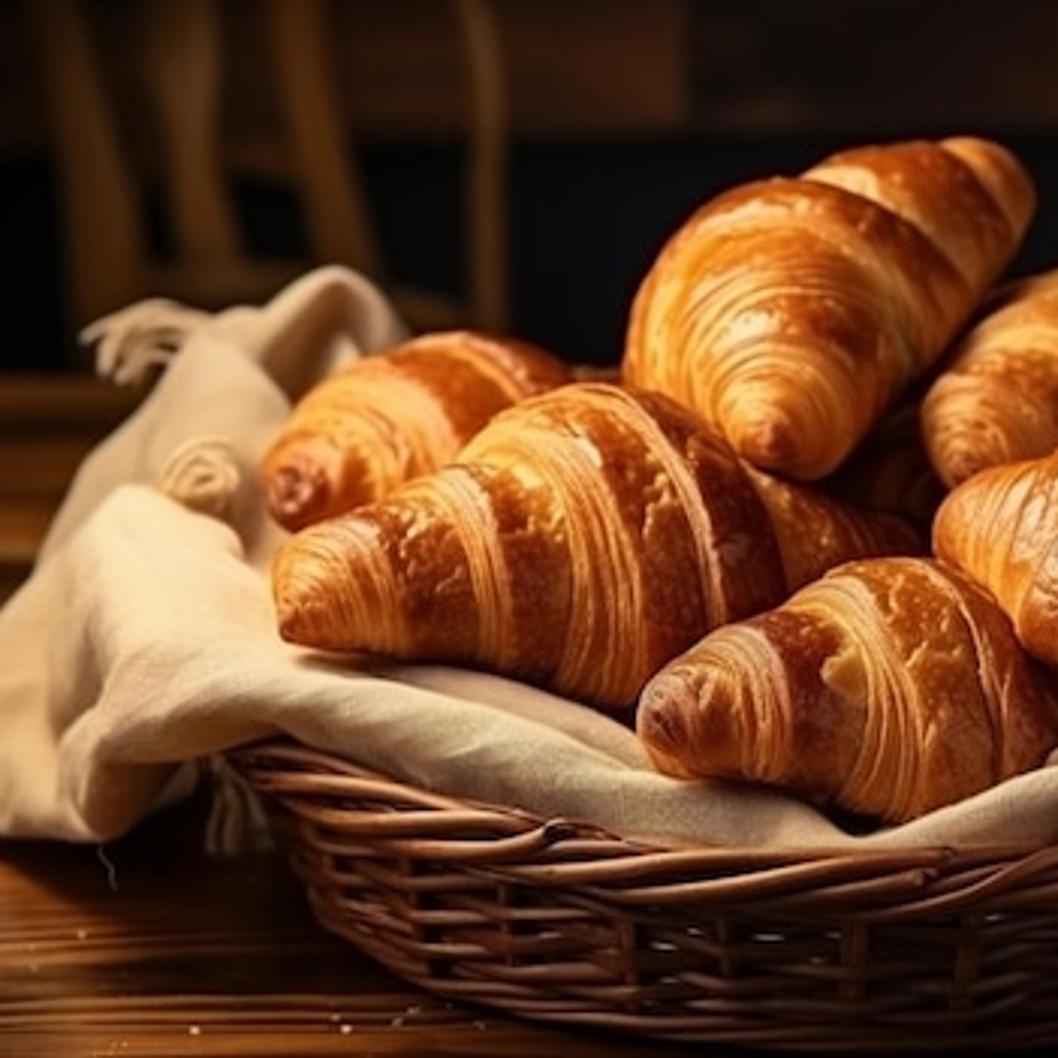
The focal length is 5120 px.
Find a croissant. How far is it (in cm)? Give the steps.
Pixel: (568, 547)
Edges: (272, 589), (899, 522)
Size in pixels = √((899 − 272)² + (589 − 522)²) = 631 px
True size ≈ 14.7 cm
Distance from the camera = focal length × true size / size in pixels = 5120 × 14.7 / 631 = 119.3 cm
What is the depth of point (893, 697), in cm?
114.2
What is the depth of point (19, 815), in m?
1.263
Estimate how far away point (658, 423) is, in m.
1.220
